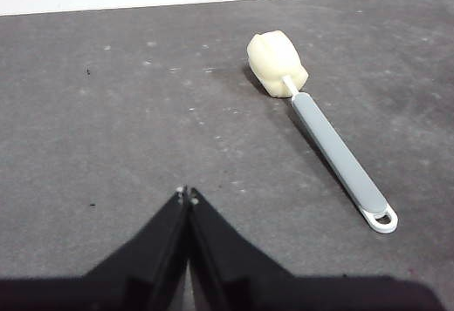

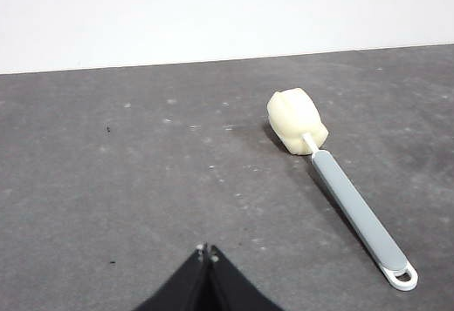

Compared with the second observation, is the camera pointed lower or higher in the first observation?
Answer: lower
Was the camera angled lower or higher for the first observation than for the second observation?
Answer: lower
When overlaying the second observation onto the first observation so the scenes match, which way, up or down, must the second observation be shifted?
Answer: up
